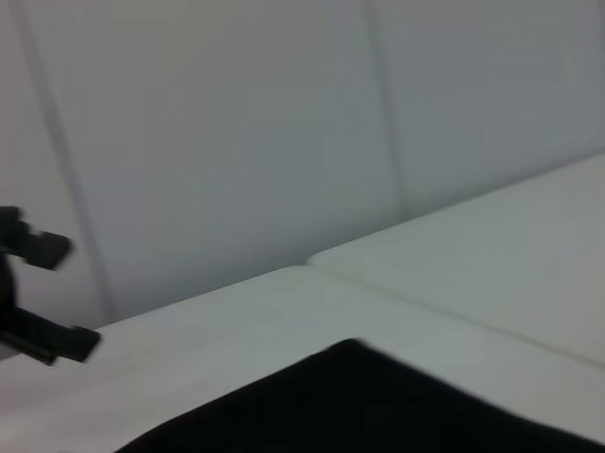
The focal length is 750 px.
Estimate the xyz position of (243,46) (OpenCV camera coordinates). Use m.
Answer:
(-0.067, -0.203, 0.849)

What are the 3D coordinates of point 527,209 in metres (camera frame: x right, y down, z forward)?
(0.276, -0.021, 0.910)

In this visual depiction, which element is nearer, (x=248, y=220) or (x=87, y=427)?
(x=87, y=427)

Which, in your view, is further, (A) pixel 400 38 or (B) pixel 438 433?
(A) pixel 400 38

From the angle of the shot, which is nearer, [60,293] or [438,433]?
[438,433]

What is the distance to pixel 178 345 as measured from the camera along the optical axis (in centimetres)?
68.4

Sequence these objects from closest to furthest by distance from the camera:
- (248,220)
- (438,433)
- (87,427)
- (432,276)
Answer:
(438,433)
(87,427)
(432,276)
(248,220)

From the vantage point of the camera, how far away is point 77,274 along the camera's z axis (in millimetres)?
813

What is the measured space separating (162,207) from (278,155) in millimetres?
151

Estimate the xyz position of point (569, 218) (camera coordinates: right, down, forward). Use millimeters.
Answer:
(304, -9, 846)

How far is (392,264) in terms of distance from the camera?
0.801 meters

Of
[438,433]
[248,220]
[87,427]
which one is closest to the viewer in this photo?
[438,433]

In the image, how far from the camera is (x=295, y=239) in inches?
36.14

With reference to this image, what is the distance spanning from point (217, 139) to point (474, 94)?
367 mm

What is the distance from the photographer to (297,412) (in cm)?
50.6

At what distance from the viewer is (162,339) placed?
0.708 metres

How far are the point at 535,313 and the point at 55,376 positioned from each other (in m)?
0.414

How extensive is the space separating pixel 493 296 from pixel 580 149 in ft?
1.735

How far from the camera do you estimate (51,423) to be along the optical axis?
58.0 centimetres

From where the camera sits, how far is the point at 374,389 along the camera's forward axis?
524mm

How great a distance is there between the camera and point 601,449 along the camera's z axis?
415mm

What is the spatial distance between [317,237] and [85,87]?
1.056 ft

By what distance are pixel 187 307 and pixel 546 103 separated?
59.8 cm
